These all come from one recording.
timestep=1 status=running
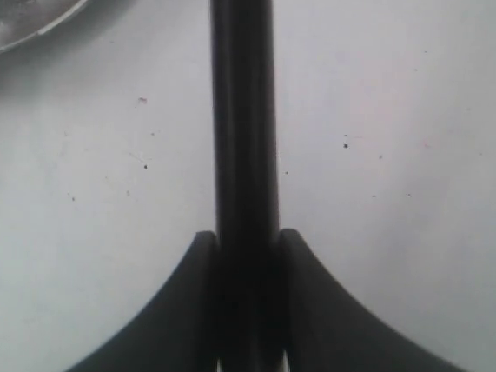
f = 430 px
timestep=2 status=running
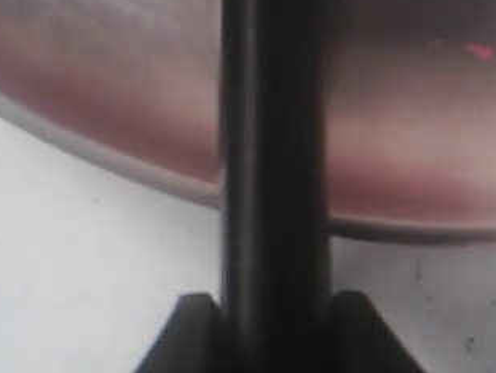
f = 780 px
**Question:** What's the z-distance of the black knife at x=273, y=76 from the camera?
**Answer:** It's roughly 11.0 centimetres from the lens.

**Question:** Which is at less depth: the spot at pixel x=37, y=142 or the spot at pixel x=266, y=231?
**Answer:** That would be the spot at pixel x=266, y=231.

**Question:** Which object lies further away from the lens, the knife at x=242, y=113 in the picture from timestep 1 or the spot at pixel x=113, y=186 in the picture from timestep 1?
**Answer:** The spot at pixel x=113, y=186 in the picture from timestep 1, by depth.

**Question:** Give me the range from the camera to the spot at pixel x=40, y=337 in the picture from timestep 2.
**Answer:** About 15.7 centimetres.

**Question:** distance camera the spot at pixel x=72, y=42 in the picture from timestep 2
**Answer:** Maybe 13.2 centimetres.

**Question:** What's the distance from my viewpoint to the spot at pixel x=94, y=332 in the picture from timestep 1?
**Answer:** Around 24.7 centimetres.

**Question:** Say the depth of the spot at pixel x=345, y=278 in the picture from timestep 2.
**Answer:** Depth: 13.9 centimetres.

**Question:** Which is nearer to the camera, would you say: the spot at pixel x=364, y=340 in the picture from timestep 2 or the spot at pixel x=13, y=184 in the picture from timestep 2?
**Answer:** The spot at pixel x=364, y=340 in the picture from timestep 2, I think.

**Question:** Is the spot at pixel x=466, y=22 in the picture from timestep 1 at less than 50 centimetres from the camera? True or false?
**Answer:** true

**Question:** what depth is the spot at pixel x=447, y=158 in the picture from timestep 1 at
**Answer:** Estimated at 23.1 centimetres.

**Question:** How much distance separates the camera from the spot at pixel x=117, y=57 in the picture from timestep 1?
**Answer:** Looks like 23.8 centimetres.

